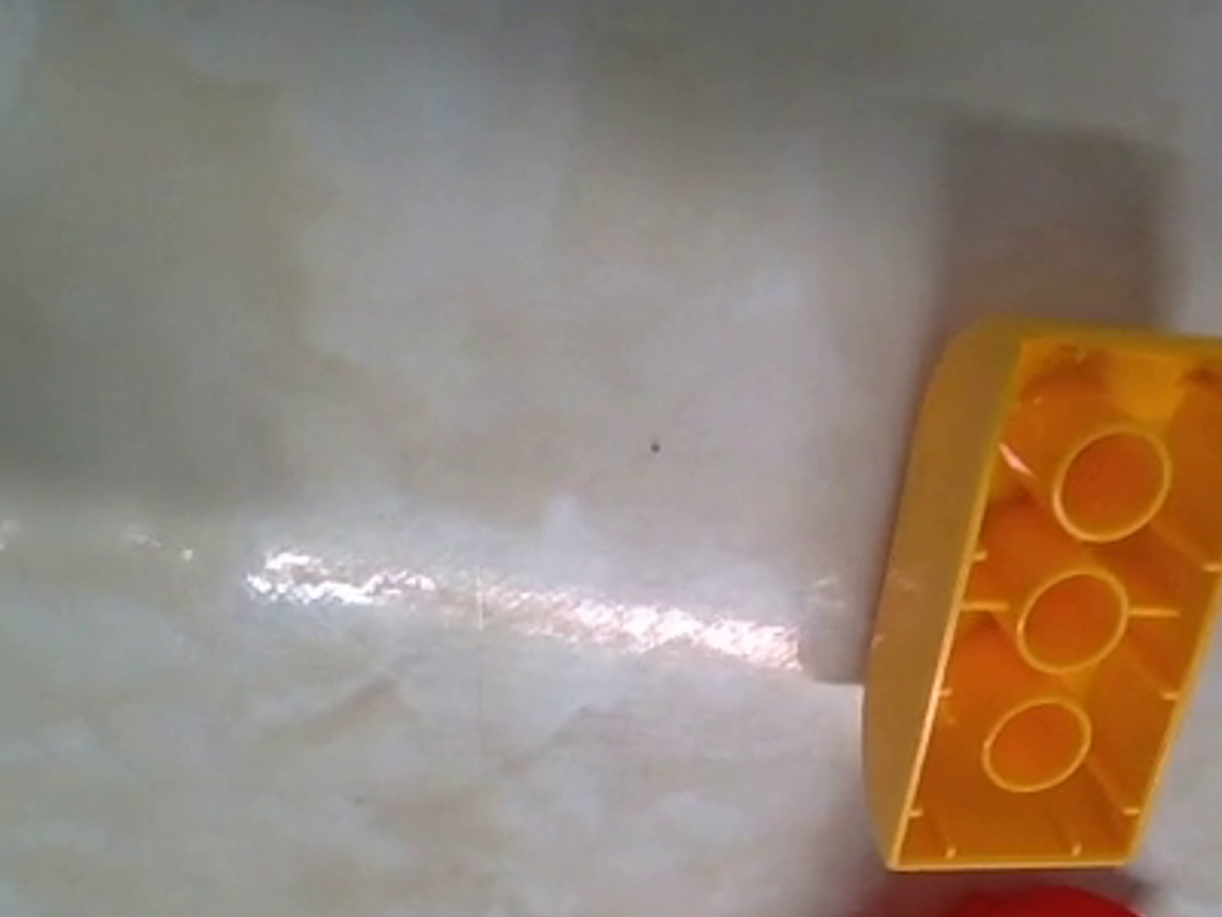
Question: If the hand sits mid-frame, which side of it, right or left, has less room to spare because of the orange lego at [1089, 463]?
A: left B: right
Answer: B

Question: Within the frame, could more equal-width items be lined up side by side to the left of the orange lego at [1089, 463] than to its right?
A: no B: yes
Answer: B

